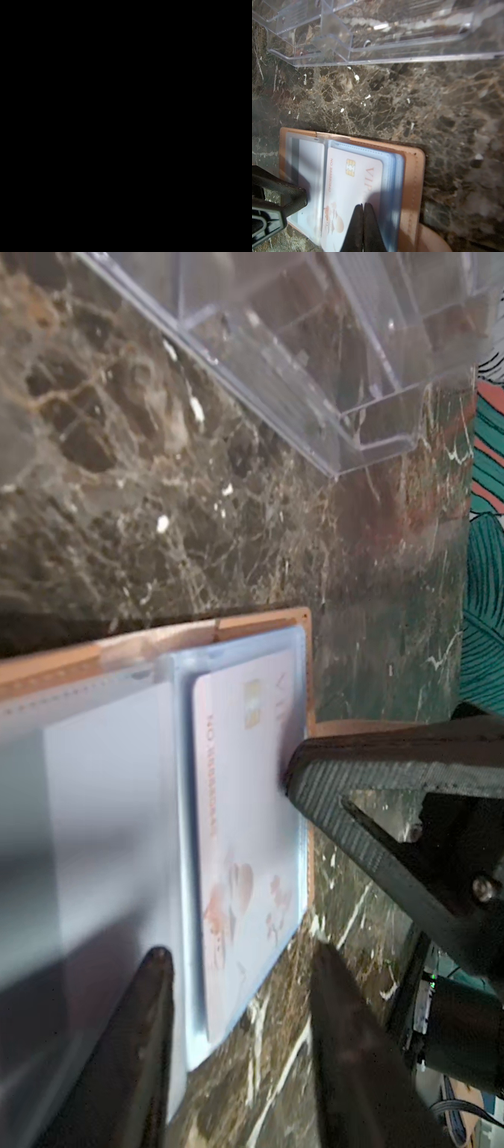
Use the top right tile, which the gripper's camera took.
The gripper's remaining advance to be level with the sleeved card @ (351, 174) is 2 centimetres.
